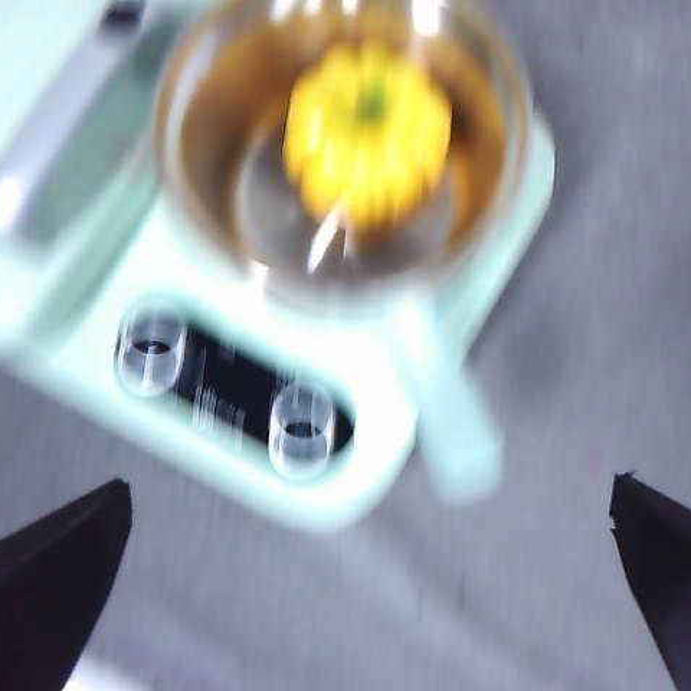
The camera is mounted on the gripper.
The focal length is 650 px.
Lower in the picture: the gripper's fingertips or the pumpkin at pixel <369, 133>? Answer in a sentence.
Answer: The gripper's fingertips are lower in the picture.
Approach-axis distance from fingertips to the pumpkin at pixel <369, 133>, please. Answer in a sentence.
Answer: Moving straight along its axis, the tool tip reaches the level of the pumpkin at pixel <369, 133> after 0.206 meters.
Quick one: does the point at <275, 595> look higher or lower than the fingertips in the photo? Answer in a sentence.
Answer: In the photo, the point at <275, 595> appears lower than the fingertips.
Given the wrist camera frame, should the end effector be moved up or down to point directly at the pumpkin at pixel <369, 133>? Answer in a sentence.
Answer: Per the wrist feed, pointing the jaws at the pumpkin at pixel <369, 133> needs a move up.
